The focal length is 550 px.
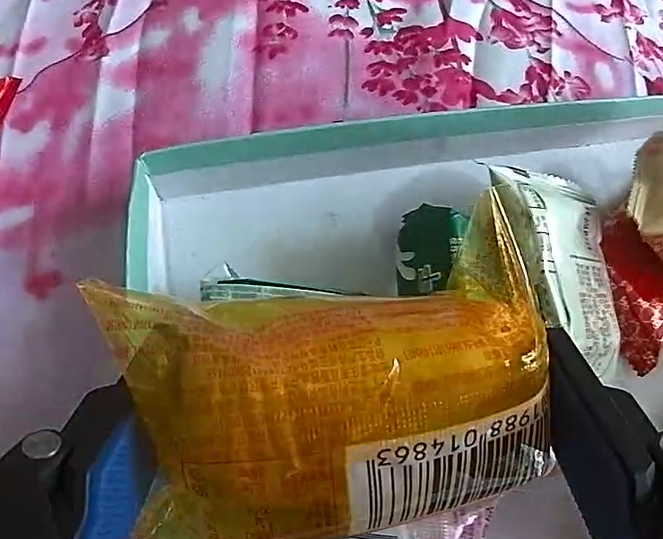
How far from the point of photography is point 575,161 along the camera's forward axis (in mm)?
225

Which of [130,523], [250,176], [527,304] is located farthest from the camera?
[250,176]

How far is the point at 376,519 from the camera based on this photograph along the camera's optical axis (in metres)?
0.10

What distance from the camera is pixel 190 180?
197 mm

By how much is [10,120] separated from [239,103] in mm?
108

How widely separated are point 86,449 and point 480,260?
0.08 m

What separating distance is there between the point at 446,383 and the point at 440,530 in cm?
7.1

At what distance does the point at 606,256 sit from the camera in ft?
0.64

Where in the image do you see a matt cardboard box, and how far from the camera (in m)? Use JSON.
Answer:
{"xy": [267, 150], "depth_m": 0.194}

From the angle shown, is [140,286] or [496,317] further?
[140,286]

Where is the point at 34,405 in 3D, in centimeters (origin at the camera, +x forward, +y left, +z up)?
(17.6, 10.7, -5.3)

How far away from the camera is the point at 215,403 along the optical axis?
3.50 inches

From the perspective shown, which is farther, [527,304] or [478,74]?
[478,74]

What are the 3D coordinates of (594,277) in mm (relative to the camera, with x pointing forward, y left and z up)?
(177, -91, -5)

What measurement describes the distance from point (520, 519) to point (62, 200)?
21.2 cm

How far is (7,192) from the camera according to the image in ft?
0.67

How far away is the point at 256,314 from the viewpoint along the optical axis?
0.10m

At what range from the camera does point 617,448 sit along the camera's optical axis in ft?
0.25
